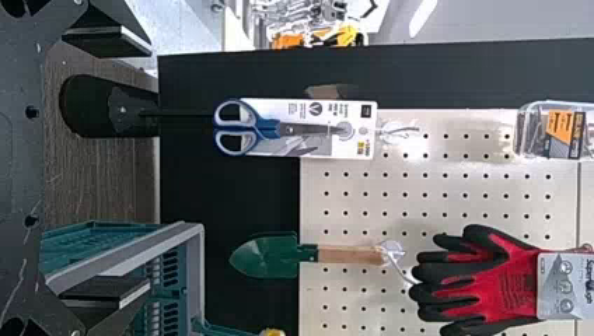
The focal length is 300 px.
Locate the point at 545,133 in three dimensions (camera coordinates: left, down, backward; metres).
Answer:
(-0.285, -0.038, -0.345)

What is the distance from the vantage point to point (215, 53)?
52.7 cm

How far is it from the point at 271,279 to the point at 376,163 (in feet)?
0.863

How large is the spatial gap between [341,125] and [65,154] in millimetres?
334

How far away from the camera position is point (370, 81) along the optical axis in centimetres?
50.3

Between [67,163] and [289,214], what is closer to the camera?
[67,163]

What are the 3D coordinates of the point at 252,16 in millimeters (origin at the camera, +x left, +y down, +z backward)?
(375, -1276, -2546)

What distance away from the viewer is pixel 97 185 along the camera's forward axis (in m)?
0.408

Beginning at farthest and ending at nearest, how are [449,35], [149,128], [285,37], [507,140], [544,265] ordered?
1. [285,37]
2. [449,35]
3. [149,128]
4. [507,140]
5. [544,265]

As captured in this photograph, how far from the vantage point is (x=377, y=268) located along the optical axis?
45.5 cm

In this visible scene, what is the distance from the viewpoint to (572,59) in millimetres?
469

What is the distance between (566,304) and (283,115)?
393 mm

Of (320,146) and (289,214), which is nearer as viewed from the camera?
(320,146)

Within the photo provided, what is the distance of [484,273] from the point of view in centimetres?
34.4

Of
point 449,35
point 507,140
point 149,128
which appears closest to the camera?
point 507,140

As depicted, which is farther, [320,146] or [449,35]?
[449,35]

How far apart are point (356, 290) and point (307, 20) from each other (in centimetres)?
288.1

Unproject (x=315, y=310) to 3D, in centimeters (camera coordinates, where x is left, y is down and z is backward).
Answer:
(-2.8, 22.0, -46.3)

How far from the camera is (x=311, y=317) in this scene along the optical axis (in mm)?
464

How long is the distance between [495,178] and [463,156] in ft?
0.186

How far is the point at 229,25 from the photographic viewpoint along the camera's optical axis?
1.596 meters

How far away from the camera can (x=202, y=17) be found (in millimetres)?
1969

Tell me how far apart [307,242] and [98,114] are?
33.7 centimetres
